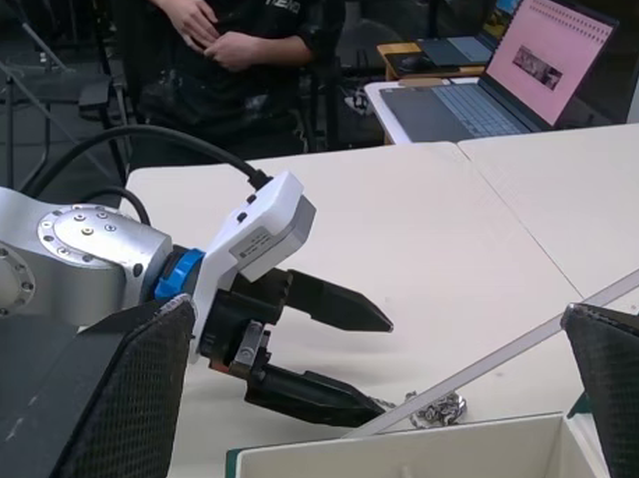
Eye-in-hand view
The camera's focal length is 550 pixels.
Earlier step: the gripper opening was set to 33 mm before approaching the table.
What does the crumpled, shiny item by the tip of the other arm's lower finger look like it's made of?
Silvery metal or foil
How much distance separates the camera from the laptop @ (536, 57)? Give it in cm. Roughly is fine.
I'd say 106cm.
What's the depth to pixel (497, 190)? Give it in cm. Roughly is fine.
I'd estimate 57cm.
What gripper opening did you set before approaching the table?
I set the gripper opening to 33 mm.
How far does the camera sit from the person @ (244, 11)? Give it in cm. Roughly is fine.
Roughly 123cm from the viewpoint.
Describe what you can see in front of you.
Another robot arm with a black two-finger gripper reaches over a pale table from the left, with a crumpled silvery item near its lower finger. A white open container with a green edge is at the bottom, with a pale strip slanting up to the right behind it. In the background, a person in dark clothes stands with their hands together, and an open laptop with a pink screen is at the upper right.
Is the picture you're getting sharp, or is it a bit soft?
It's a bit soft and lacks fine detail, though the main objects are still easy to make out.
